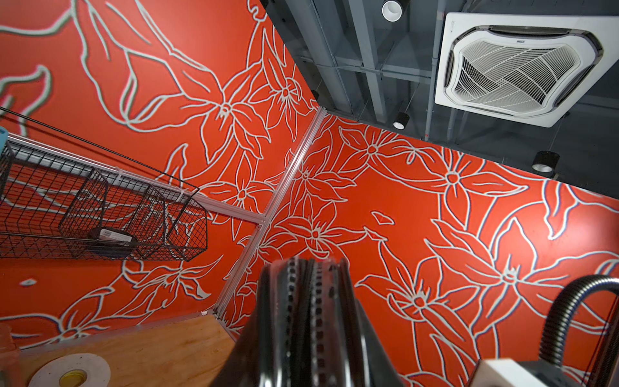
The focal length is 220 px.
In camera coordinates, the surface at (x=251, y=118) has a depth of 73.3 cm.
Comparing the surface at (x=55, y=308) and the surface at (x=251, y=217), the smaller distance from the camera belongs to the surface at (x=55, y=308).
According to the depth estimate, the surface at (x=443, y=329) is 62.7 cm from the camera.
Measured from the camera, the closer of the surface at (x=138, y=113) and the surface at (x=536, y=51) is the surface at (x=138, y=113).
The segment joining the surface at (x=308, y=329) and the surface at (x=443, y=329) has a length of 75.7 cm.
